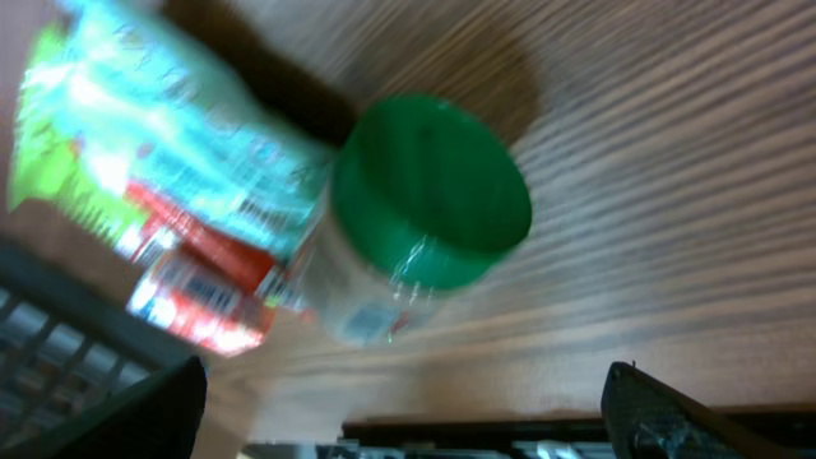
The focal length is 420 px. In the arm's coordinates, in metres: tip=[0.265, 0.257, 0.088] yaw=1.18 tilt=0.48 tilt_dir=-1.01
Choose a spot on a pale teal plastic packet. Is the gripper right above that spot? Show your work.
Pale teal plastic packet: pixel (162, 119)
Spot straight below the gripper: (438, 270)
Offset right in the image ≈ -0.118 m
Offset up in the image ≈ 0.008 m
Image right, in the arm's axes = (cos(yaw), sin(yaw)) = (cos(1.18), sin(1.18)) = (0.381, 0.925)
Image up, in the arm's axes = (-sin(yaw), cos(yaw)) = (-0.925, 0.381)
Move = offset right × image right + offset up × image up = -0.118 × (0.381, 0.925) + 0.008 × (-0.925, 0.381) = (-0.052, -0.106) m
Goal = tip + move = (0.265, 0.257) + (-0.052, -0.106) = (0.213, 0.151) m
Length of the move = √((-0.052)² + (-0.106)²) = 0.118 m
Lined up (within 0.02 m)? 0.118 ≥ 0.02, so no
